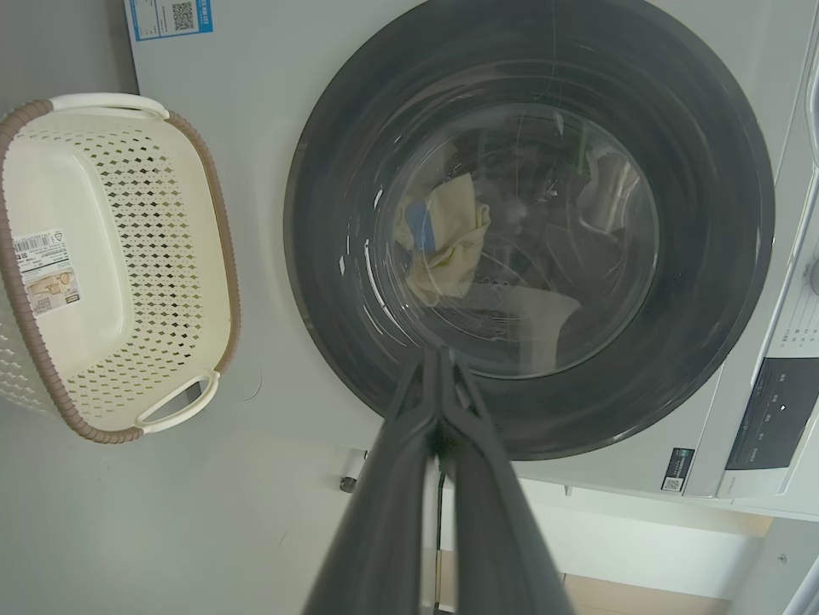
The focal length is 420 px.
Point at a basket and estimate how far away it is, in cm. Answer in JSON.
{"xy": [69, 197], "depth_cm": 43.5}
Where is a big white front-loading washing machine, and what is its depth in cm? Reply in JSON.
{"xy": [728, 112], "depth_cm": 36.3}
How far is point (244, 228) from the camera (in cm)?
51.0
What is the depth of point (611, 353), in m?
0.47
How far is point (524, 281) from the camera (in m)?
0.55
